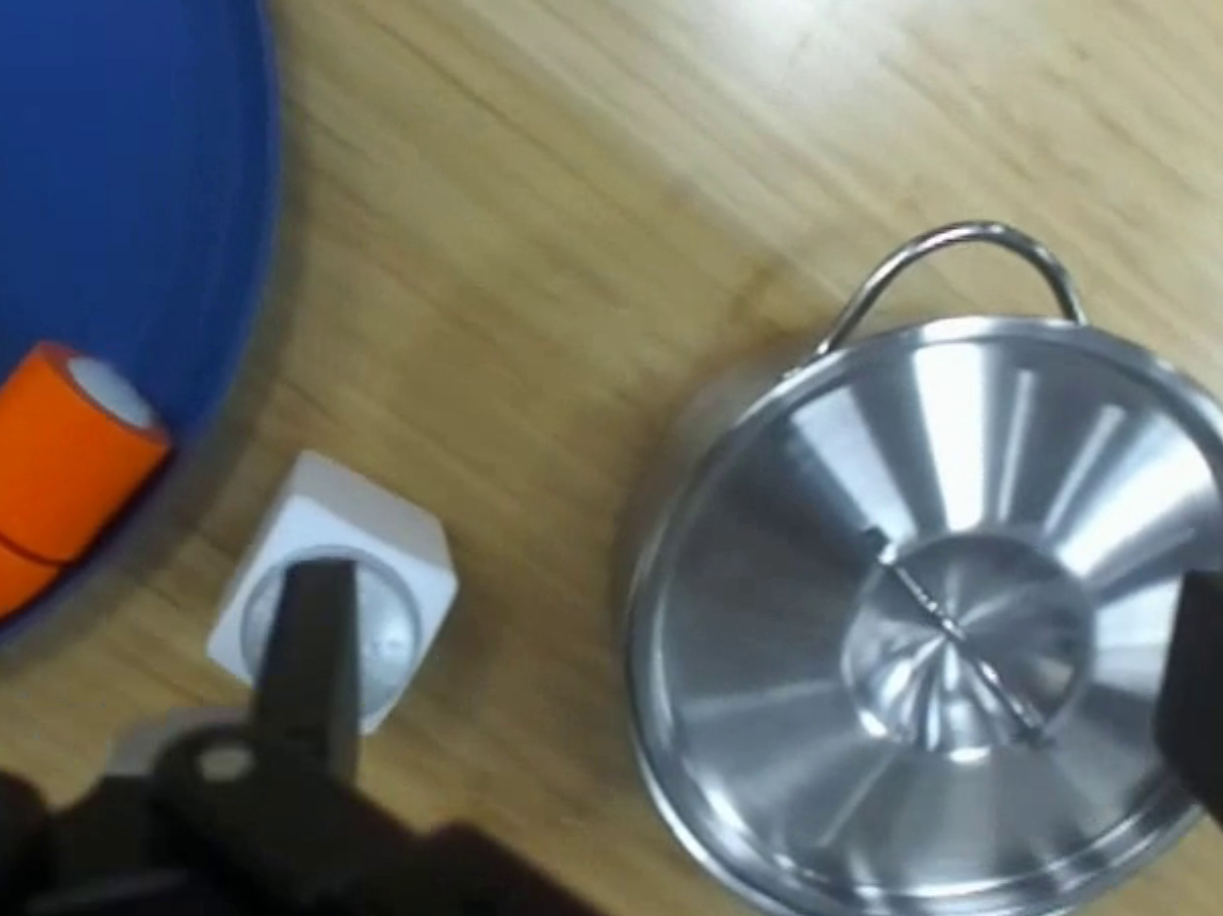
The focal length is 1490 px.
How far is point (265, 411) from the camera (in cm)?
32.0
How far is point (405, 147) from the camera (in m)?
0.308
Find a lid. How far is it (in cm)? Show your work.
Pixel: (943, 525)
Endpoints: (724, 878), (1187, 380)
Size in the image = √((1187 - 724)² + (878 - 380)²) = 680 px
Physical size ≈ 12.6 cm
Distance = focal length · physical size / size in the image = 1490 · 12.6 / 680 = 27.6 cm
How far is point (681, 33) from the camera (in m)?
0.306
